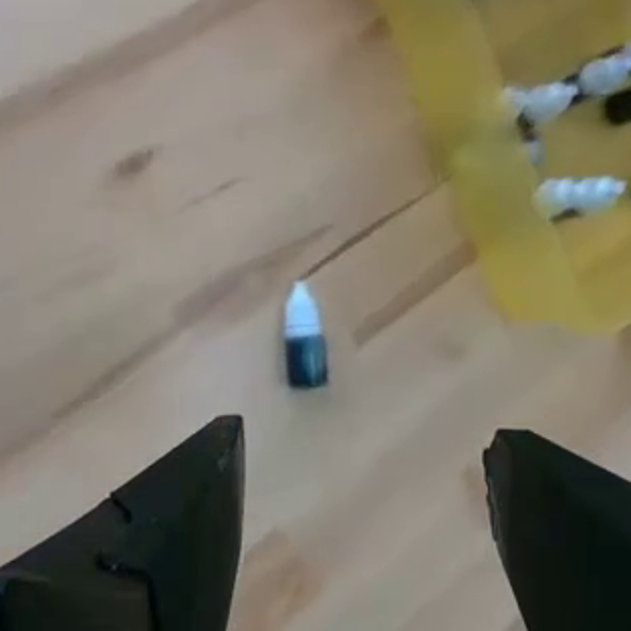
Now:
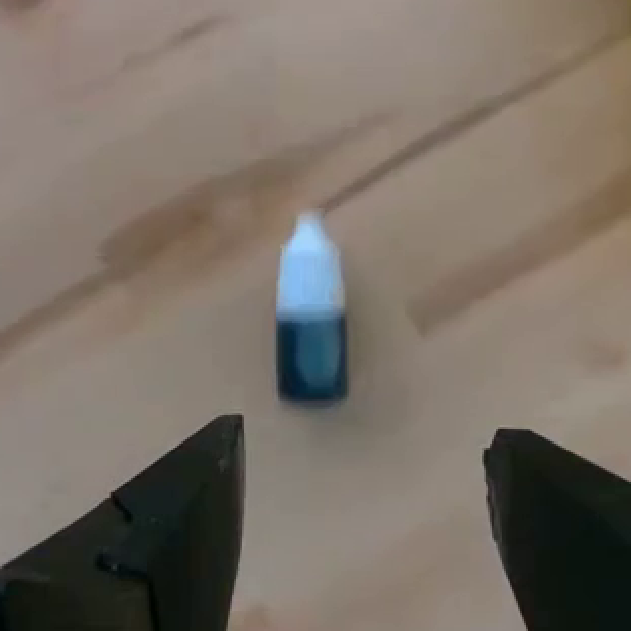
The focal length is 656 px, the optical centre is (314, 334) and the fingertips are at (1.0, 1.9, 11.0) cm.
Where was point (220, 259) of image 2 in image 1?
[246, 310]
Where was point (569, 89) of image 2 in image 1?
[421, 209]
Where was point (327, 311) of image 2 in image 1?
[315, 332]
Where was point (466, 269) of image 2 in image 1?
[379, 307]
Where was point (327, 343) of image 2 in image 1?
[318, 351]
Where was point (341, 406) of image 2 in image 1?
[320, 390]
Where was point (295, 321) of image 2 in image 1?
[299, 339]
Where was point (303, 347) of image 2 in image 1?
[306, 354]
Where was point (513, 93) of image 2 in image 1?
[394, 212]
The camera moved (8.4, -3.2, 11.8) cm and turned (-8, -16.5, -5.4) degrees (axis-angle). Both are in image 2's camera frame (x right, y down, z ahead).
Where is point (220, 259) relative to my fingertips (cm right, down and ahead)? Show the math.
In image 1: (246, 310)
Lens distortion: small
Corrected for the turn = (246, 310) rotated by (8, 16.5, 5.4) degrees = (444, 218)
Shift in x = 444 - 220 = 224 px
Pixels from centre = 444 - 314 = 130 px
Depth = (focal length · move right - pixels from centre · move ahead) / shift = (656 · 8.4 - 130 · 11.8) / 224 = (5510.4 - 1534) / 224 = 3976.4 / 224 = 17.8 cm
Right of the camera = (x - centre x) · depth / focal length = (220 - 314) · 17.8 / 656 = -2.6 cm
Down from the camera = (y - centre y) · depth / focal length = (259 - 334) · 17.8 / 656 = -2.0 cm
From the fingertips = (right, down, depth) - fingertips = (-2.6, -2.0, 17.8) - (1.0, 1.9, 11.0) = (-3.6, -3.9, 6.8) cm
If I closed now, would that point be between the fingertips? no
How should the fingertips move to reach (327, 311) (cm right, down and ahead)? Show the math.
In image 1: (315, 332)
Lens distortion: small
Corrected for the turn = (315, 332) rotated by (8, 16.5, 5.4) degrees = (515, 247)
Shift in x = 515 - 327 = 188 px
Pixels from centre = 515 - 314 = 201 px
Depth = (focal length · move right - pixels from centre · move ahead) / shift = (656 · 8.4 - 201 · 11.8) / 188 = (5510.4 - 2371.8) / 188 = 3138.6 / 188 = 16.7 cm
Right of the camera = (x - centre x) · depth / focal length = (327 - 314) · 16.7 / 656 = 0.3 cm
Down from the camera = (y - centre y) · depth / focal length = (311 - 334) · 16.7 / 656 = -0.6 cm
From the fingertips = (right, down, depth) - fingertips = (0.3, -0.6, 16.7) - (1.0, 1.9, 11.0) = (-0.7, -2.5, 5.7) cm
If I closed now, would that point be between the fingertips? no
